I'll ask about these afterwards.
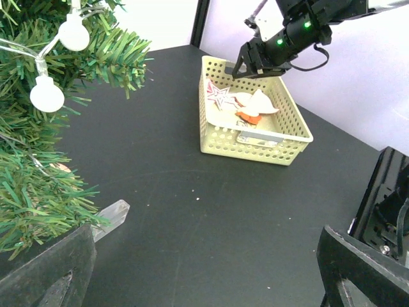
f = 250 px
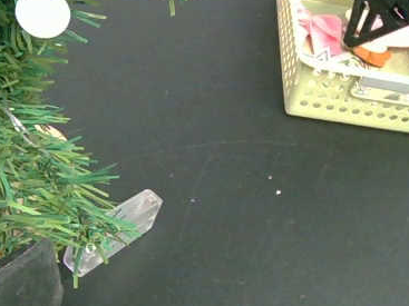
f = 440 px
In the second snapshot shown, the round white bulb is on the left.
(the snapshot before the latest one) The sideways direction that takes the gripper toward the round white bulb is left.
